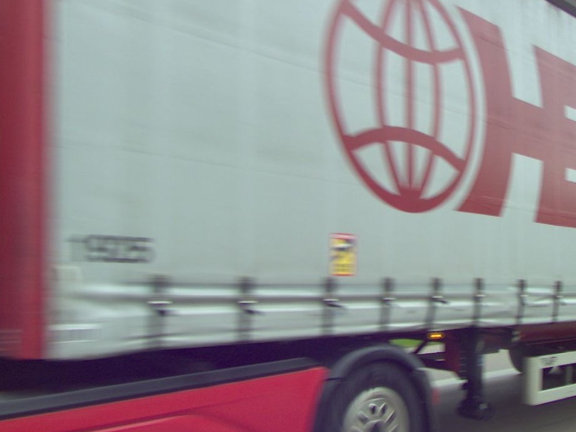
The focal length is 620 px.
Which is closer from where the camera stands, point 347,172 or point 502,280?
point 347,172

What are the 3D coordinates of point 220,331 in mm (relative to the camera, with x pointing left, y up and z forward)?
(344, -574, 3174)

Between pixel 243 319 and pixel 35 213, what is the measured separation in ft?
3.83

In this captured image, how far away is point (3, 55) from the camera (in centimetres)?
263

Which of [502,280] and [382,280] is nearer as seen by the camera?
[382,280]

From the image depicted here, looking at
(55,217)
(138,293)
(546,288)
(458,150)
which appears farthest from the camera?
(546,288)

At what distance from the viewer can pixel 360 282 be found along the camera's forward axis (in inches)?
148

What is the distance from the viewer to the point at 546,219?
524cm

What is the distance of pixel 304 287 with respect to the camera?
351cm

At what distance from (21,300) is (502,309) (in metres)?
3.54

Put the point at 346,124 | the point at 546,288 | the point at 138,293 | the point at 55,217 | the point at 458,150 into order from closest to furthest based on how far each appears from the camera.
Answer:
the point at 55,217, the point at 138,293, the point at 346,124, the point at 458,150, the point at 546,288

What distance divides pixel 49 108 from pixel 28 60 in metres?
0.20

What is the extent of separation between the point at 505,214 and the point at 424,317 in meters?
1.22

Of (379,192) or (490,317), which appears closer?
(379,192)

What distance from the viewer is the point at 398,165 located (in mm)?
4083

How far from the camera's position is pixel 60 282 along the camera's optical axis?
2.69m

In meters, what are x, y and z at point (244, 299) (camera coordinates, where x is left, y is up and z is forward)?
(0.23, -0.43, 3.33)

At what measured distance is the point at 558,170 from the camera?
5.43 m

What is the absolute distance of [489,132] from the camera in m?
4.80

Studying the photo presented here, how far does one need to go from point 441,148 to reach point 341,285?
1.35 m

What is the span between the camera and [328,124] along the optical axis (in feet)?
12.2

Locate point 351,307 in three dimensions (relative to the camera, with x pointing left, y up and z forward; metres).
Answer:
(-0.39, -0.54, 3.76)

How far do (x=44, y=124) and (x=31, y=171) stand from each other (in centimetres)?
20
